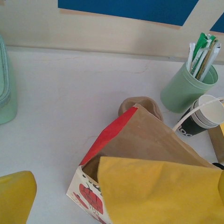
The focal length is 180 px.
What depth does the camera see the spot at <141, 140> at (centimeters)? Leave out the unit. 24.1
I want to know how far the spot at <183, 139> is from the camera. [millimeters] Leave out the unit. 551
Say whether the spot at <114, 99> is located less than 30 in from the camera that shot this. Yes.
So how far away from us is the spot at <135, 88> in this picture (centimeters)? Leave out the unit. 60.5
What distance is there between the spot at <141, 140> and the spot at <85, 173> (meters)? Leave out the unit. 0.082
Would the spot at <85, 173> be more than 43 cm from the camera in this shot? No.
